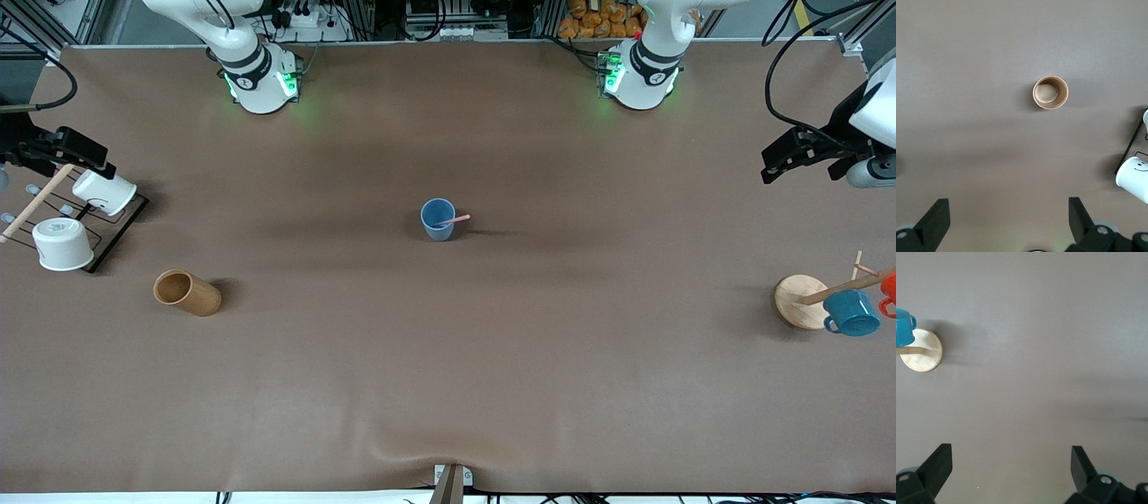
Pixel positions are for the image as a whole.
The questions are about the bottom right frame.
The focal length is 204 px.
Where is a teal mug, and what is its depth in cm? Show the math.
Pixel: (896, 327)
Opposite edges: (897, 308), (897, 346)
Apparent size = 346 - 308 = 38 px
Real size ≈ 8.9 cm
Depth = focal length × real size / apparent size = 204 × 8.9 / 38 = 47.8 cm
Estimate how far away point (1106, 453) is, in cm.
64.0
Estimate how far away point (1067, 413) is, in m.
0.626
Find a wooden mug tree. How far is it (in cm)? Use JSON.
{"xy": [920, 356], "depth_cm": 60.7}
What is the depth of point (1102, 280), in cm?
56.4
